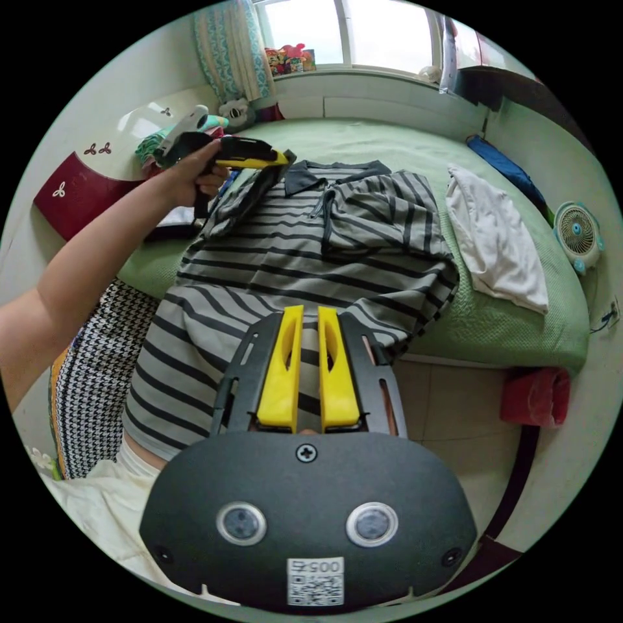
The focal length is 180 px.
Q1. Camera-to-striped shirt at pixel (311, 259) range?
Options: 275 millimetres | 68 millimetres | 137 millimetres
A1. 275 millimetres

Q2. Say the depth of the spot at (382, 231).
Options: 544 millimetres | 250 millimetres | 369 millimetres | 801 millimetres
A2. 250 millimetres

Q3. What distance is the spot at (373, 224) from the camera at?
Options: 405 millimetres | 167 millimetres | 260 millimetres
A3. 260 millimetres

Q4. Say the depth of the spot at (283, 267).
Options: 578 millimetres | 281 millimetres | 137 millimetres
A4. 281 millimetres

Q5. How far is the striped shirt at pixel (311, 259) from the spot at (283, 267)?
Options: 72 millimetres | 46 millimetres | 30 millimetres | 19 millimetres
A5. 46 millimetres

